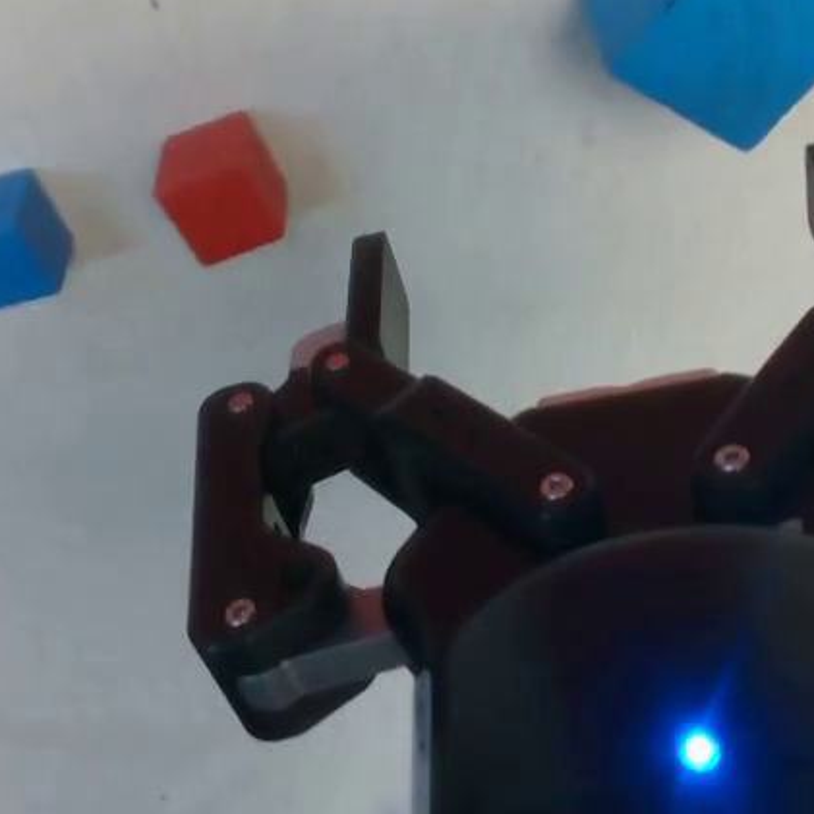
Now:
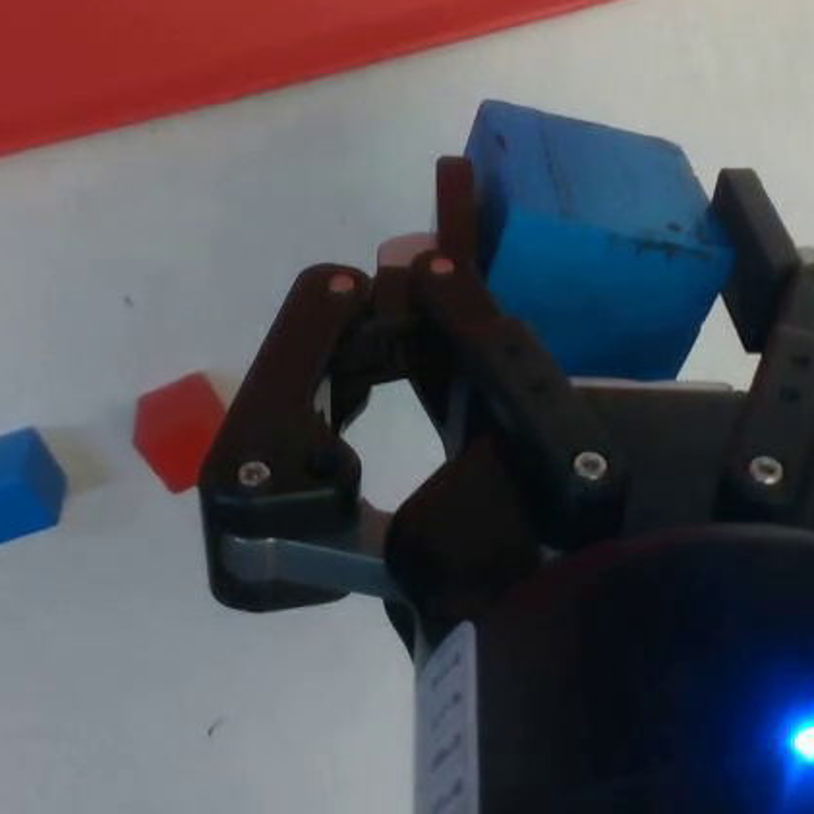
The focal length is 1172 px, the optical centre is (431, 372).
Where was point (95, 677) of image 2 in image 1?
[106, 481]
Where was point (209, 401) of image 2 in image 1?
[255, 150]
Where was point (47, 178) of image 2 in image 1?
out of view
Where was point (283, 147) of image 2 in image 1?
out of view
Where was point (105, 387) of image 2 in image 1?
[122, 123]
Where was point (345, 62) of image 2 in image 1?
out of view
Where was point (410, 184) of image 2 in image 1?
out of view
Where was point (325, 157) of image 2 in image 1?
out of view
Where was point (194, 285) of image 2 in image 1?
out of view
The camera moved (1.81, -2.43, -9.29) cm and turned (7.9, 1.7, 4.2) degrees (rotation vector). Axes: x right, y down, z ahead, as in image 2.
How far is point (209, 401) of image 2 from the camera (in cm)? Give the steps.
Match in image 1: (255, 150)
Lens distortion: small
Corrected for the turn = (255, 150) rotated by (-7.9, -1.7, -4.2) degrees = (213, 328)
Disparity in y = 328 - 401 = -73 px
Pixels from centre = 328 - 372 = -44 px
Depth = (focal length * move down - pixels from centre * move ahead) / disparity = (1172 * (-2.43) - (-44) * (-9.29)) / (-73) = (-2847.96 - 408.76) / (-73) = -3256.72 / (-73) = 44.6 cm
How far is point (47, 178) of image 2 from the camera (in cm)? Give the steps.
Match in image 1: out of view, so can't triangulate
Depth ~ 40.2 cm
